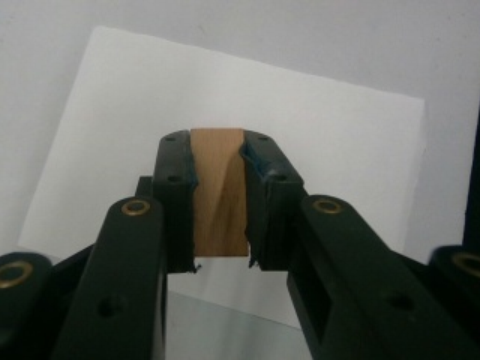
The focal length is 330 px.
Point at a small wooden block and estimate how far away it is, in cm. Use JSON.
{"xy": [219, 192], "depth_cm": 10.0}
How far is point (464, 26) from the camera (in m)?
0.14
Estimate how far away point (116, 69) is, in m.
0.14
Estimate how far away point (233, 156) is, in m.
0.10
